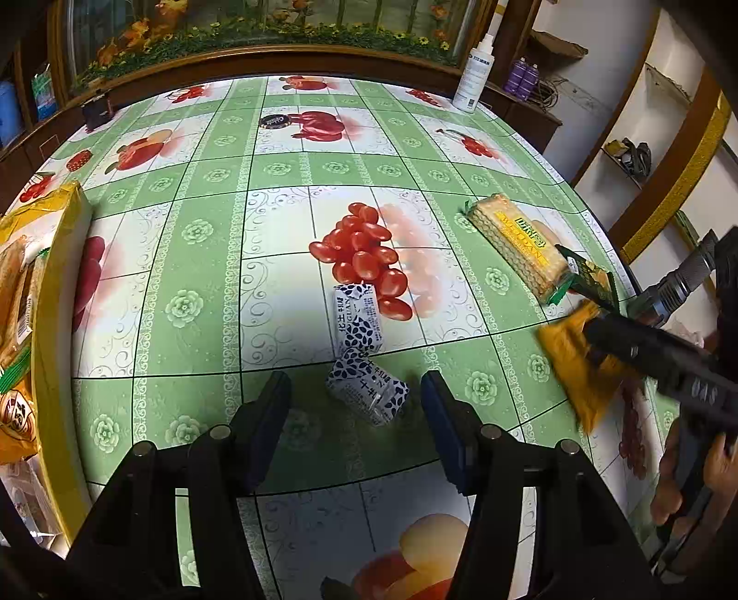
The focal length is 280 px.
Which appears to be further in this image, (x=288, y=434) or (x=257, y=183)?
(x=257, y=183)

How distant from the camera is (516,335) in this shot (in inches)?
6.39

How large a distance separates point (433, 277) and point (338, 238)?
6.5cm

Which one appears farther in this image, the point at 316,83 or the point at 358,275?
the point at 316,83

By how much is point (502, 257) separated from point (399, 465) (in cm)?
16.8

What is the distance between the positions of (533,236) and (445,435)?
0.609 feet

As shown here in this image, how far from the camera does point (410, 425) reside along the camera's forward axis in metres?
0.124

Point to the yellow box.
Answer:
(55,323)

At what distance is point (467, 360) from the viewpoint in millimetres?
147

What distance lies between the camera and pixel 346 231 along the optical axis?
18.2cm

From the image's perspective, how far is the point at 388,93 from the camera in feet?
1.241

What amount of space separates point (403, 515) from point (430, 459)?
0.030 m

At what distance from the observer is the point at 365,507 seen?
0.330ft

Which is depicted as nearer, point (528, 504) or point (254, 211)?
point (528, 504)

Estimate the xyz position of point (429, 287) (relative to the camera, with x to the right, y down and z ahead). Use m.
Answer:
(0.045, -0.009, 0.168)

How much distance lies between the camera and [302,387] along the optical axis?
126mm

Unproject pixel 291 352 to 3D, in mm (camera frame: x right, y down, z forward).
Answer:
(-31, 24, 133)

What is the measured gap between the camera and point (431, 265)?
0.588ft
